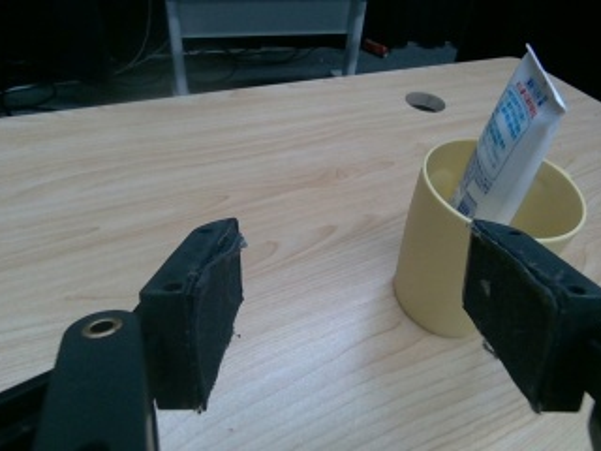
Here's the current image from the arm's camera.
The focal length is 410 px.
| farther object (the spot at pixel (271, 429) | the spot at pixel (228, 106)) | the spot at pixel (228, 106) |
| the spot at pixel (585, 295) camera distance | 6 cm |
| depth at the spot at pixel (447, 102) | 49 cm |
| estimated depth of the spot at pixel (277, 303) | 27 cm |
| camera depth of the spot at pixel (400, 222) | 33 cm |
